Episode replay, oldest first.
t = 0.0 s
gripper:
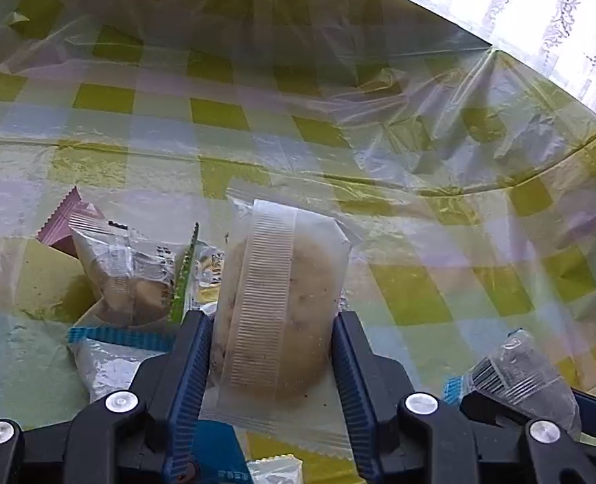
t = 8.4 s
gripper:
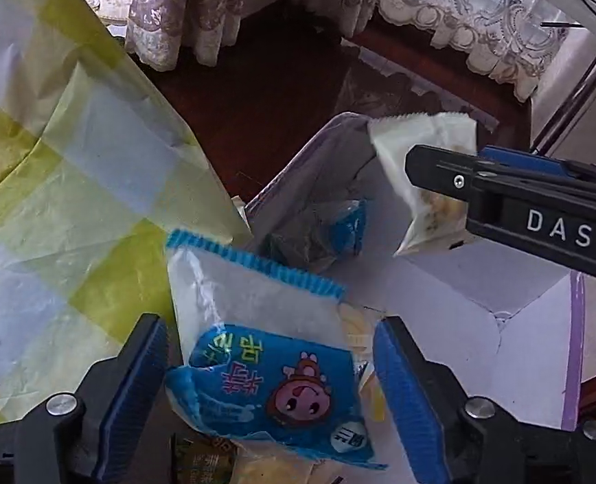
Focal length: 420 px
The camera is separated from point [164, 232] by 19 centimetres.
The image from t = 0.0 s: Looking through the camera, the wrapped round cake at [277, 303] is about 12 centimetres away.
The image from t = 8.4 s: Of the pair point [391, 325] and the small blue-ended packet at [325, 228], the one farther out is the small blue-ended packet at [325, 228].
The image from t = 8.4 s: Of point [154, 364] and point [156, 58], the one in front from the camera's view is point [154, 364].
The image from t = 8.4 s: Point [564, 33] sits 116 centimetres from the camera.
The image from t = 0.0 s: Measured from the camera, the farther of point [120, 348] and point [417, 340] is point [417, 340].
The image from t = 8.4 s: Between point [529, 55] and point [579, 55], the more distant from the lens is point [529, 55].
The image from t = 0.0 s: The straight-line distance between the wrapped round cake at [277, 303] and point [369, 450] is 6 centimetres.
